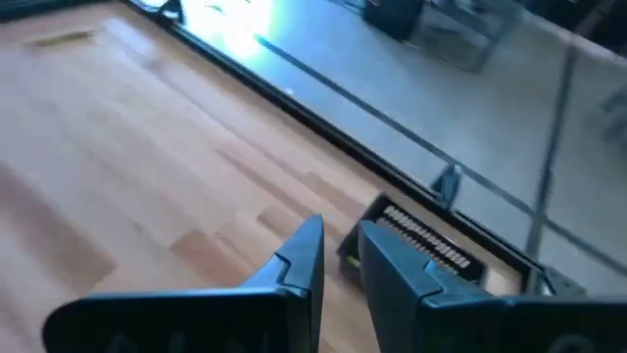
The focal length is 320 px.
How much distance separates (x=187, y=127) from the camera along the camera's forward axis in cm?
45.9

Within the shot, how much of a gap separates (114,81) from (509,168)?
219.7 centimetres

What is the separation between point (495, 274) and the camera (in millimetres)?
433

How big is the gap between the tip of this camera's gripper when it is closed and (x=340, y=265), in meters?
0.281

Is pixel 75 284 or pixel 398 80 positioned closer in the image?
pixel 75 284

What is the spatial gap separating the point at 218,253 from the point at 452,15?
3.255 m

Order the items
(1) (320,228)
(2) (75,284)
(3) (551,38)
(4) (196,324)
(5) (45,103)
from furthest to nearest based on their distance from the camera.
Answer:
(3) (551,38) > (5) (45,103) > (2) (75,284) > (1) (320,228) > (4) (196,324)

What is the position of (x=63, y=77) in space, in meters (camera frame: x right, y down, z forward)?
(-0.375, -0.144, 0.458)

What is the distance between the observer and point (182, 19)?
2.040 ft

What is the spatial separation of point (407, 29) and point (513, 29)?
1.835 meters

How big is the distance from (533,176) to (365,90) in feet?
4.034

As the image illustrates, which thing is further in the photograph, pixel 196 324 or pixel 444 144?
pixel 444 144

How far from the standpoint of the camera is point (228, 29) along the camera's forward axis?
7.309ft

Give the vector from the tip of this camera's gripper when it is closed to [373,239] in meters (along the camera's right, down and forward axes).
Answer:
(0.004, -0.001, -0.021)

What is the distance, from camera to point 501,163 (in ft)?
6.720

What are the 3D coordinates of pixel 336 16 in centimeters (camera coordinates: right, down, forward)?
(14.5, -139.9, 276.6)

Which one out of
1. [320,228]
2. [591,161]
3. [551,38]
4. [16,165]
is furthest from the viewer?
[551,38]

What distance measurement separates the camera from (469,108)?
2371 millimetres

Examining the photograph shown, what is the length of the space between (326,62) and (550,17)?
3.024m

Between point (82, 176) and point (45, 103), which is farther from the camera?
point (45, 103)

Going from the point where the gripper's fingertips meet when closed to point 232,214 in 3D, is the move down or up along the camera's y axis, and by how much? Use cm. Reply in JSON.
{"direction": "down", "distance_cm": 2.8}

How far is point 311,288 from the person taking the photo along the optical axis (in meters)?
0.063

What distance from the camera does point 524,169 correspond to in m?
2.078

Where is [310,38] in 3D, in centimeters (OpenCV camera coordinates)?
(-7.5, -105.2, 242.3)

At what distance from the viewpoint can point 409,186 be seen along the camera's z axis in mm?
478

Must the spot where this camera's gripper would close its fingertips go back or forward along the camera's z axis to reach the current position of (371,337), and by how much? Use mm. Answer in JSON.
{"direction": "forward", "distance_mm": 232}

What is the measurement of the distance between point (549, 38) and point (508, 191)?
3053 millimetres
